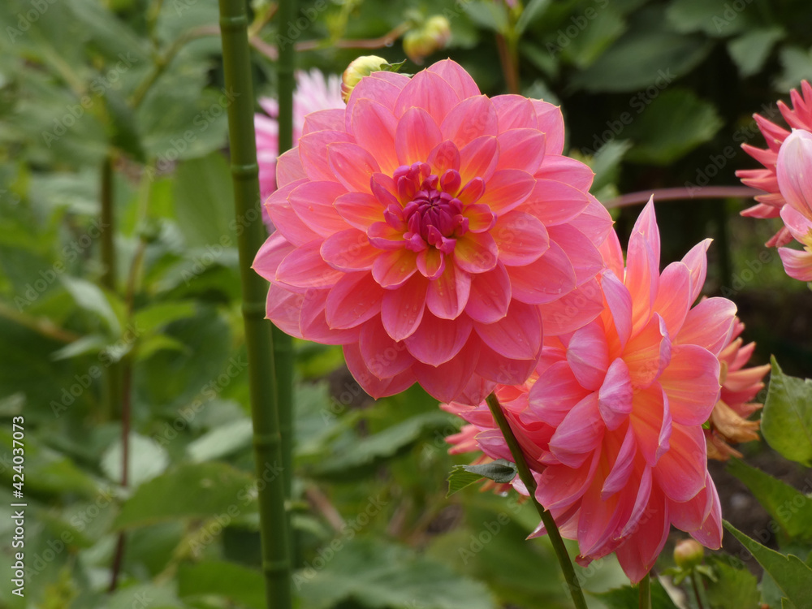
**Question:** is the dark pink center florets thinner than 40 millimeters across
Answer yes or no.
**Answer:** Yes

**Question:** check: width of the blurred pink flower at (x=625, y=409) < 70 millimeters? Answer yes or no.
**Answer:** No

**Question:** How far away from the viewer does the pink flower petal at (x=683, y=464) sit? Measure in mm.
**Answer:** 364

